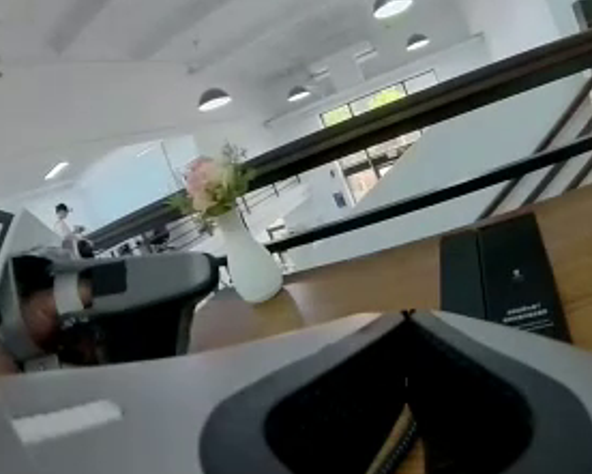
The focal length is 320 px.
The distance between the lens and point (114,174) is 6.39 m.
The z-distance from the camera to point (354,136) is 0.74 m.
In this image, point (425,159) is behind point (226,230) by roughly 1.34 m.
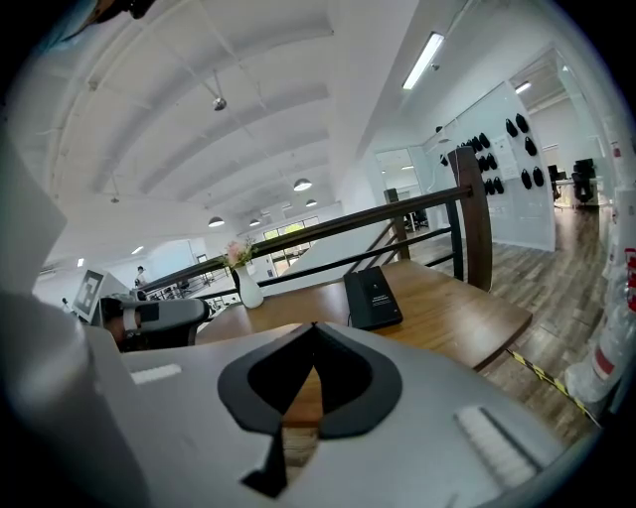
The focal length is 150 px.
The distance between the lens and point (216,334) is 0.55 m.
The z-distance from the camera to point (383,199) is 3.22 m.
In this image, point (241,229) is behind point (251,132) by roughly 3.48 m.
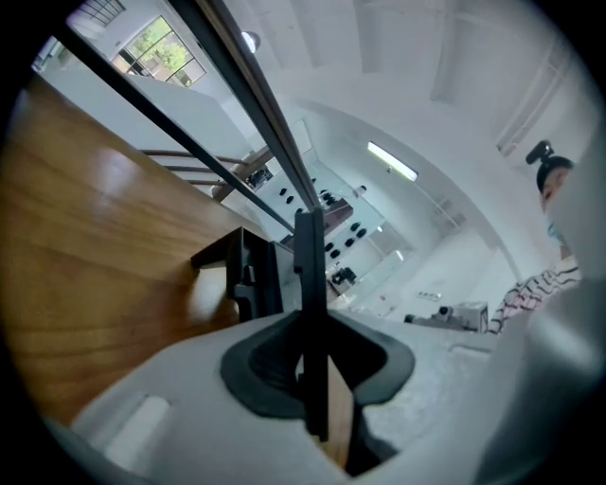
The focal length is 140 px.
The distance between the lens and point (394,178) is 3.07 m.
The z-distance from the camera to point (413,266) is 2.80 m.
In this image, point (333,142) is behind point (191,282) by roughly 3.39 m.
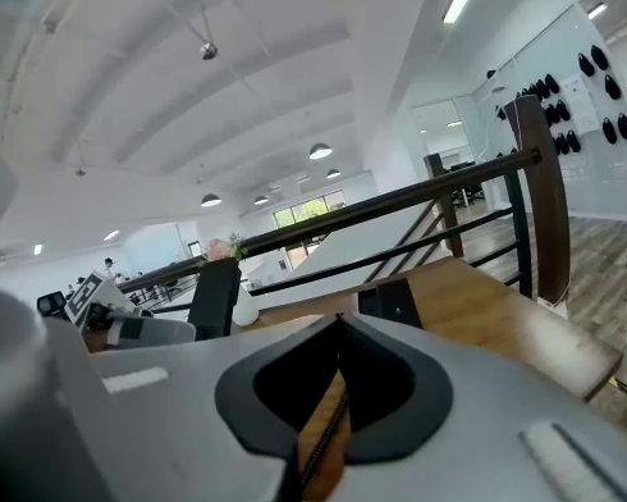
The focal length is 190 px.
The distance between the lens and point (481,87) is 1.89 m.
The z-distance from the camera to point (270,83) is 3.08 m.
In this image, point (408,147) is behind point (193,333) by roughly 2.71 m.
